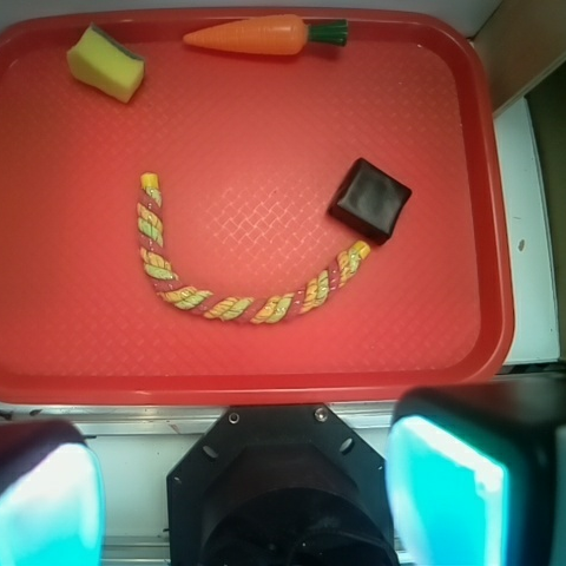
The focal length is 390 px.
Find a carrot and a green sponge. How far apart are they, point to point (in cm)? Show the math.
Carrot: at (262, 35), depth ≈ 28.2 cm
Green sponge: at (106, 63), depth ≈ 26.8 cm
Difference across the image ≈ 11.5 cm
Depth difference = 28.2 - 26.8 = 1.4 cm
Distance = √(difference across the image² + depth difference²) = √(11.5² + 1.4²) = 11.6 cm
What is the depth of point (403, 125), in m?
0.29
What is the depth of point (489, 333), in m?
0.27
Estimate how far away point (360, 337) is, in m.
0.28
